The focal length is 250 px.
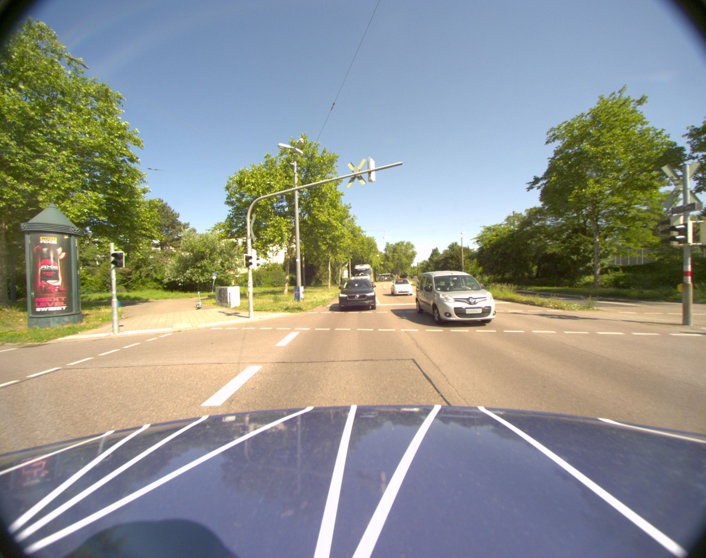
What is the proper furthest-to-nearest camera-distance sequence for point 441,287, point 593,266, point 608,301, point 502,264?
point 502,264 > point 593,266 > point 608,301 > point 441,287

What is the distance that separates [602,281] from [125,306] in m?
41.9

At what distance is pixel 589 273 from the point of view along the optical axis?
2445 cm

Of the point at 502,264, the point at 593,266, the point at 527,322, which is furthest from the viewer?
the point at 502,264

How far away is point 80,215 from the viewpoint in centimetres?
1295

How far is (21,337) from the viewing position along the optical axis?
839 cm

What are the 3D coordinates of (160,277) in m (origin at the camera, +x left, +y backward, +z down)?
(26.88, -34.36, -0.59)

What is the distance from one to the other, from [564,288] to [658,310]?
11.0 metres

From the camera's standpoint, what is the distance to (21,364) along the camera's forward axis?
19.6 feet

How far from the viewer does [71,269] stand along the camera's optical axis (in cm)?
1097

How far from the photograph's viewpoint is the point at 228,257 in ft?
115

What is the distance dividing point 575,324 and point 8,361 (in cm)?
1598

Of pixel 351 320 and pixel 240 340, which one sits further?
pixel 351 320

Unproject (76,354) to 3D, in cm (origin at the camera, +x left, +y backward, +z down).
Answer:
(752, -671, 198)

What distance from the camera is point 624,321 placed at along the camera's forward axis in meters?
8.14

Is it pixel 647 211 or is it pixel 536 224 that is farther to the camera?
pixel 536 224

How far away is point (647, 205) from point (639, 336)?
27261mm

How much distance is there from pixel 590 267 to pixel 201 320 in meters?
31.5

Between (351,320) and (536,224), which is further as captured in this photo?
(536,224)

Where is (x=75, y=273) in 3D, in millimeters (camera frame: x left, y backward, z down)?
(12453, -11064, -359)

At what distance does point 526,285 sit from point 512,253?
4.35 m

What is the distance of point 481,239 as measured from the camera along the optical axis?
3359 centimetres

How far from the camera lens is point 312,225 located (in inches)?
978
